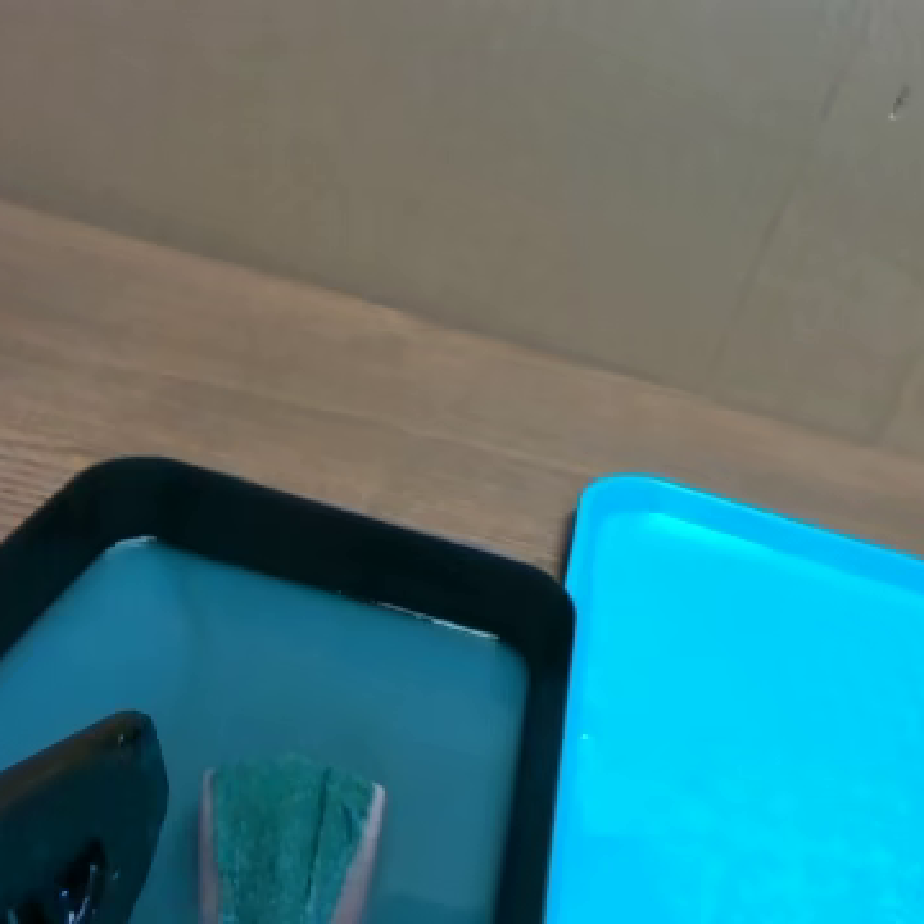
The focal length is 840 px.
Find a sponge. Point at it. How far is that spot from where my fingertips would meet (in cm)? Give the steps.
Where the fingertips would meet: pixel (563, 759), depth ≈ 9.5 cm
Sponge: pixel (291, 809), depth ≈ 22.9 cm
Forward = object depth − fingertip depth = 22.9 − 9.5 = 13.4 cm
Right of the fingertips ≈ -7.6 cm
Down from the fingertips ≈ 6.1 cm
Straight-line distance = √(forward² + right² + down²) = √(13.4² + (-7.6)² + 6.1²) = 16.6 cm
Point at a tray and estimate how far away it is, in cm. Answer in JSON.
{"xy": [198, 601], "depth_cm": 30.8}
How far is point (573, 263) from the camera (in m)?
0.590
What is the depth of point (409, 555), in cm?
32.1
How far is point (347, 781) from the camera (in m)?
0.238
